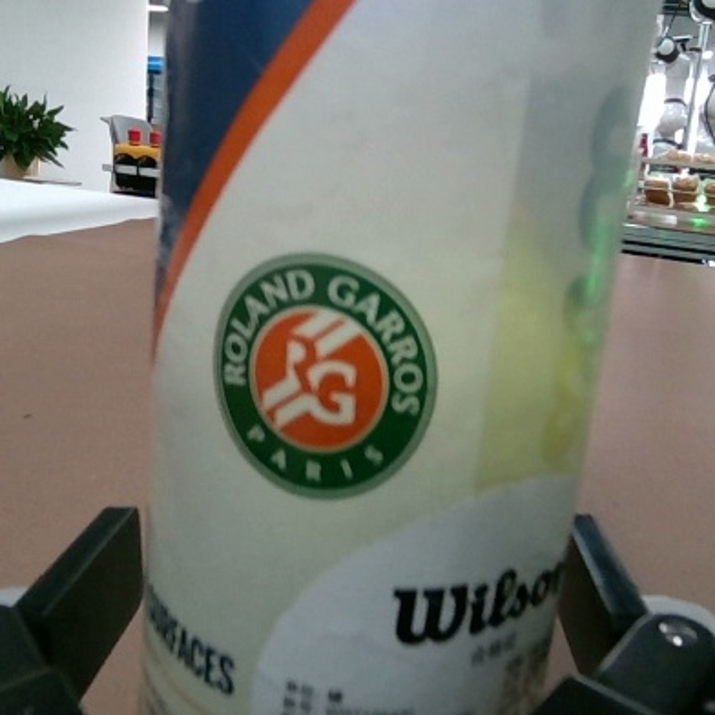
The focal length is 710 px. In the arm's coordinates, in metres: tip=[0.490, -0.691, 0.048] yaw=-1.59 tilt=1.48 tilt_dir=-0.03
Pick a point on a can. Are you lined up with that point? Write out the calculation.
Can: at (411, 35)
Going straight down, the gripper lands: below the image
Gap right in the image ≈ 0.003 m
Gap up in the image ≈ -0.071 m (measured parallel to the ground, though from here the point appears above the landing spot)
Image right, in the arm's axes = (cos(yaw), sin(yaw)) = (cos(-1.59), sin(-1.59)) = (-0.019, -1.000)
Image up, in the arm's axes = (-sin(yaw), cos(yaw)) = (1.000, -0.019)
Move = gap right * image right + gap up * image up = 0.003 * (-0.019, -1.000) + (-0.071) * (1.000, -0.019) = (-0.071, -0.002) m
Goal = tip + move = (0.490, -0.691) + (-0.071, -0.002) = (0.419, -0.693) m
Distance to move = sqrt((-0.071)^2 + (-0.002)^2) = 0.071 m
Lined up (within 0.02 m)? 0.071 >= 0.02, so no
